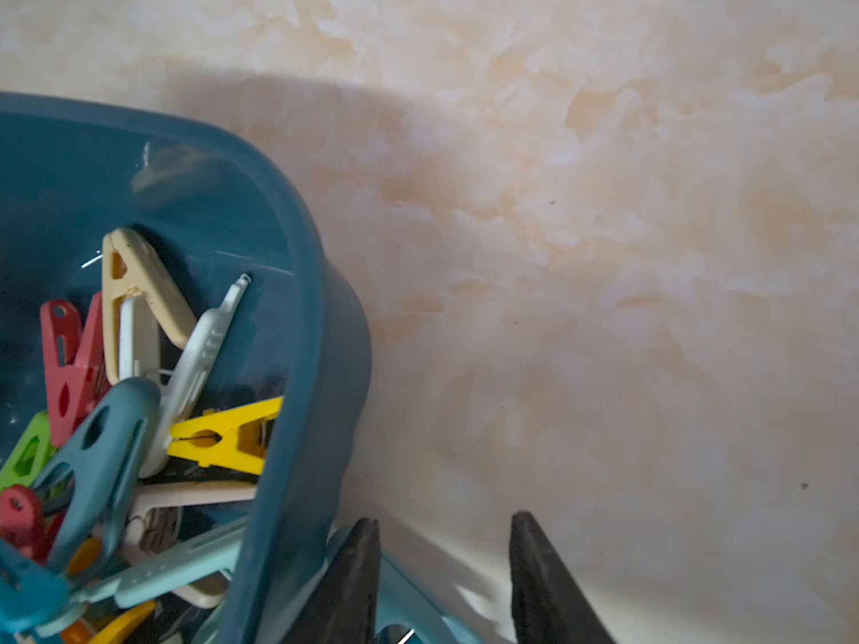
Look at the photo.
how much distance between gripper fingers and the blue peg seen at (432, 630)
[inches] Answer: 1.4 in from the fingertips.
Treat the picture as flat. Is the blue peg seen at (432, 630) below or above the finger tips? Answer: In the picture, the blue peg seen at (432, 630) is below the finger tips.
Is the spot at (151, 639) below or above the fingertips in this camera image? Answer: In the camera image, the spot at (151, 639) is below the fingertips.
